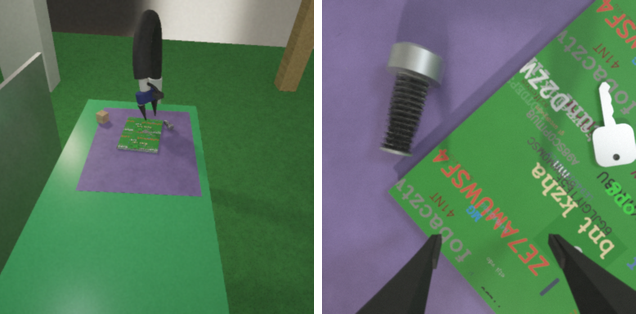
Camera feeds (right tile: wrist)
Is the bolt positioned less than 0.21 m from the arm's fingertips? yes
